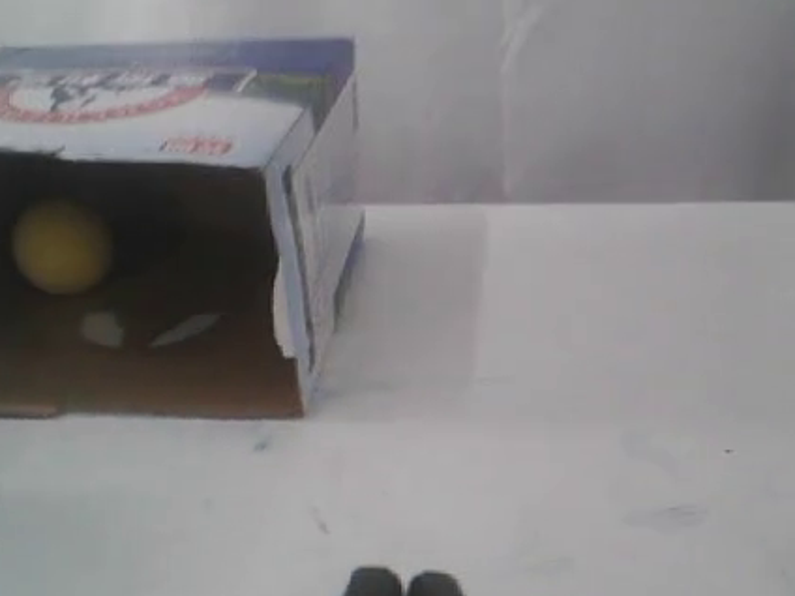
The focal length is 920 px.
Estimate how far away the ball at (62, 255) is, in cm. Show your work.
Actual size ≈ 5.8 cm
Endpoints: (62, 201), (62, 295)
Apparent size = 295 − 201 = 94 px
Distance from the camera = focal length × actual size ÷ apparent size = 920 × 5.8 ÷ 94 = 56.8 cm
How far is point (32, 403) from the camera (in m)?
0.481
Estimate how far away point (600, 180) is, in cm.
75.6
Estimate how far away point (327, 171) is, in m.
0.504
